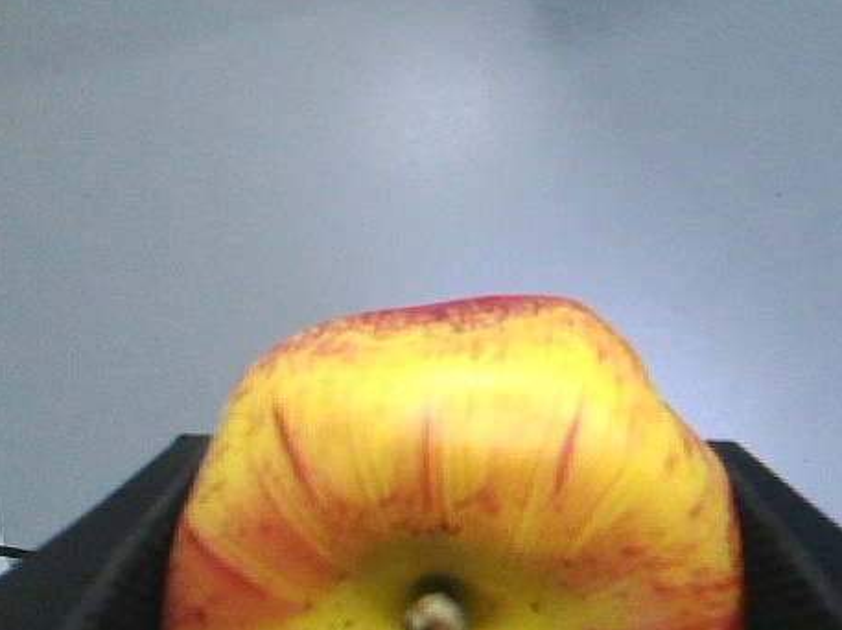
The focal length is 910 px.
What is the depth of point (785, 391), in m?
1.17
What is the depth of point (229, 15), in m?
1.54
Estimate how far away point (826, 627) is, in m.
0.08
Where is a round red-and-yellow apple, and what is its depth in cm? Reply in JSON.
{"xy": [457, 536], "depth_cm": 9.5}
